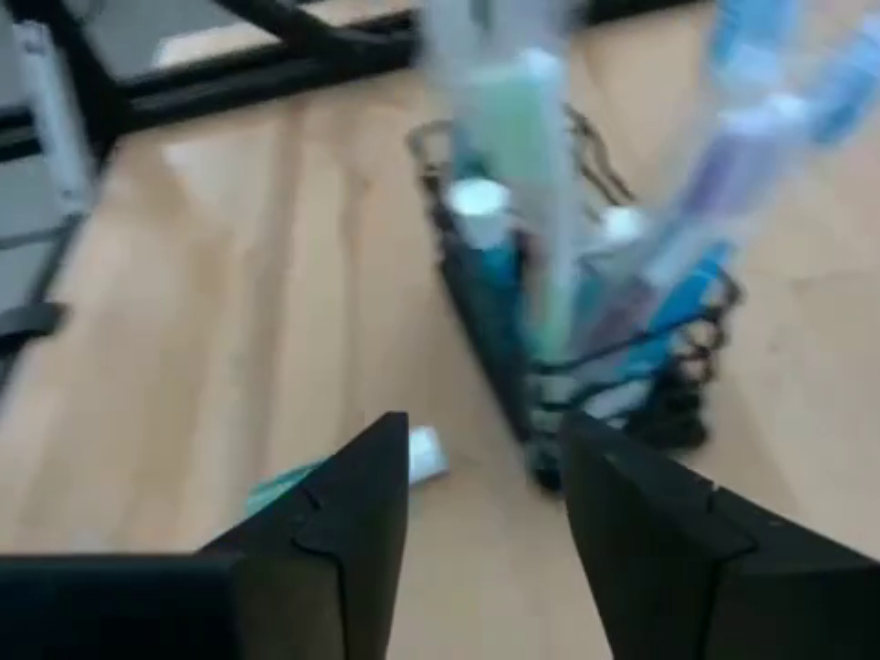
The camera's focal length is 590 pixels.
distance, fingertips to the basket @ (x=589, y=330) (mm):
99
